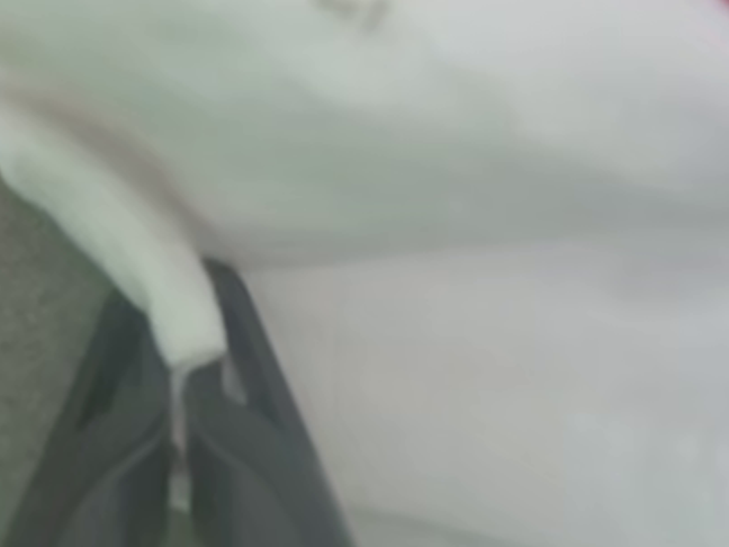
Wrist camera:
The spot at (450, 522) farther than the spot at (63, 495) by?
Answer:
30 mm farther.
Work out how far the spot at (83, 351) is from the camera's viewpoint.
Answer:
Estimated at 85 mm.
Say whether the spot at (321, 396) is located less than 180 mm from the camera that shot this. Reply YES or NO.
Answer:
YES
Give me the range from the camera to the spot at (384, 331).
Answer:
Depth: 96 mm.
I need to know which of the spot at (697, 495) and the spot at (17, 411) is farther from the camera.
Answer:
That would be the spot at (697, 495).
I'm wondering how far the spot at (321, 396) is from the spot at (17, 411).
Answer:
About 32 mm.
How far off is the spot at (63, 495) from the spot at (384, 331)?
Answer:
About 40 mm.
